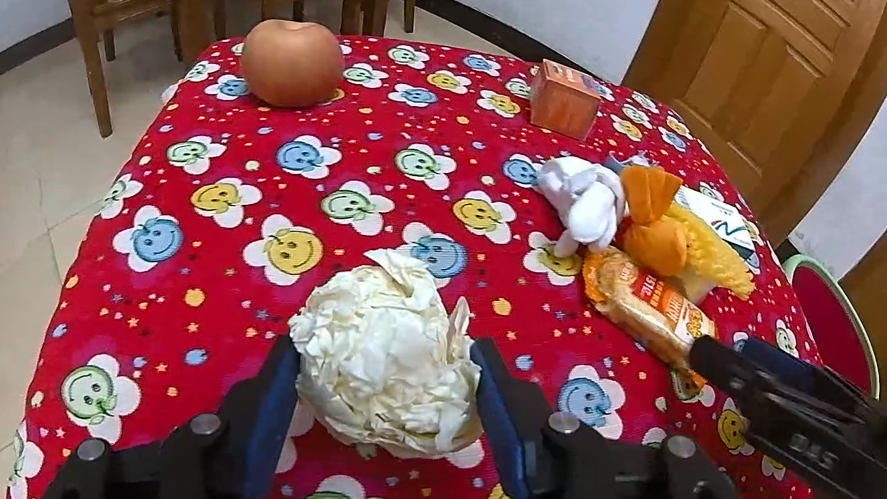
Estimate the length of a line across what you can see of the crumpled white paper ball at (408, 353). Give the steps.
Real span ≈ 4.8 cm
Edge pixels: (299, 369), (470, 345)
Span in the image = √((470 − 299)² + (369 − 345)²) = 173 px
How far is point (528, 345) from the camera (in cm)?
18.4
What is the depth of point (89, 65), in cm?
87.2
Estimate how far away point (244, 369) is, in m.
0.16
